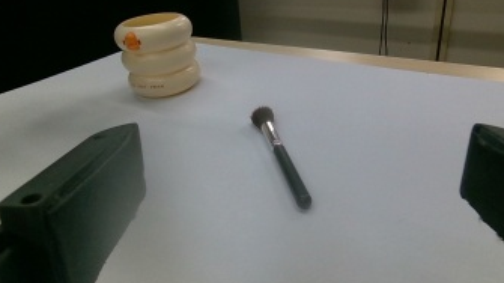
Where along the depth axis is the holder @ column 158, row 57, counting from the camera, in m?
approximately 0.421 m

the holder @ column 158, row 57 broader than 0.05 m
yes

